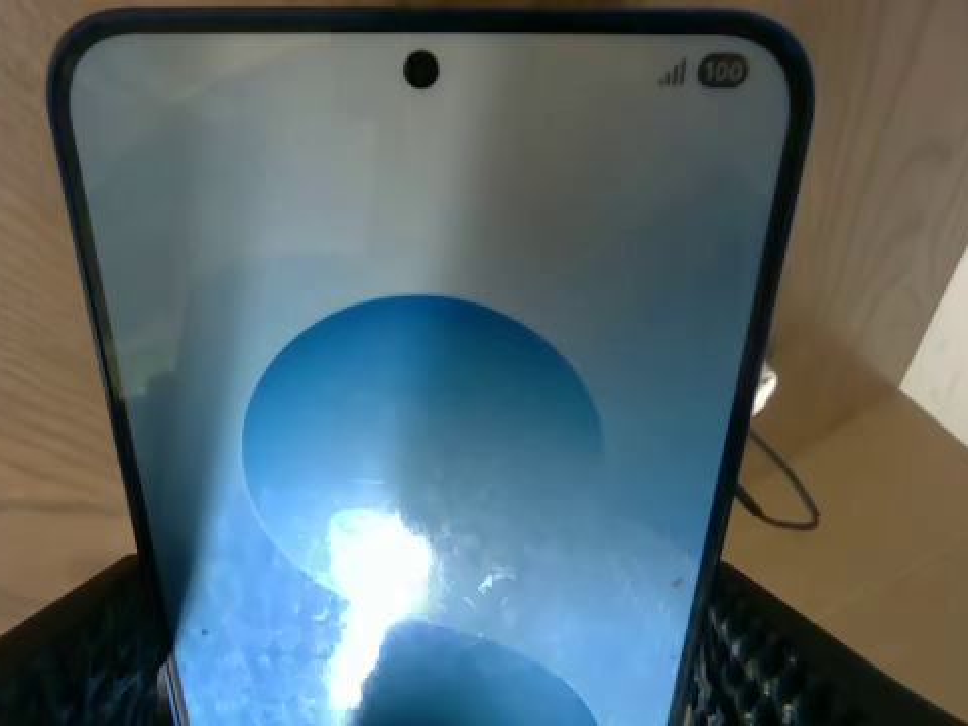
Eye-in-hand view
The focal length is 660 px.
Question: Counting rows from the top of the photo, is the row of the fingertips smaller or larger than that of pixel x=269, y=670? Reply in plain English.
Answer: The row number is smaller for the fingertips.

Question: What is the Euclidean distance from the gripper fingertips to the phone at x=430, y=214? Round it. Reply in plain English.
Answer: The gap between the jaw tips and the phone at x=430, y=214 is about 6 cm.

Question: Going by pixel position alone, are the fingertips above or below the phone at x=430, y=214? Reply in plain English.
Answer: In the image, the fingertips are below the phone at x=430, y=214.

